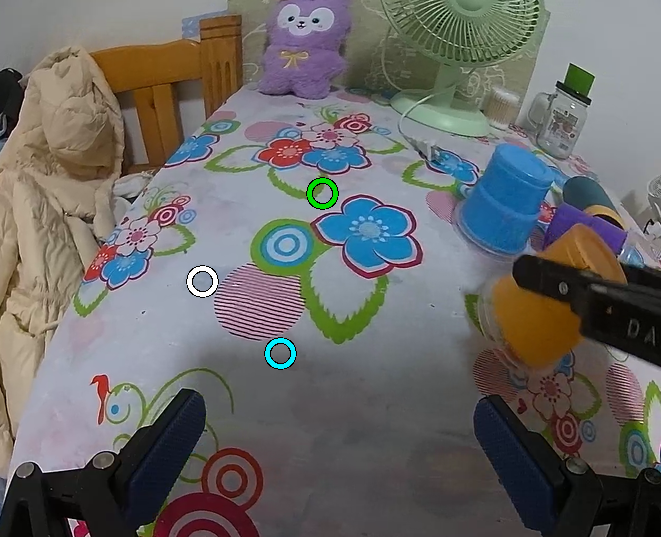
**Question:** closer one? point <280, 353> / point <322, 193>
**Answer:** point <280, 353>

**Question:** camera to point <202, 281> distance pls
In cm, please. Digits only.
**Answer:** 20.6

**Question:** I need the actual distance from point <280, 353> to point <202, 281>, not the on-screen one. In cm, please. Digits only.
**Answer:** 7.6

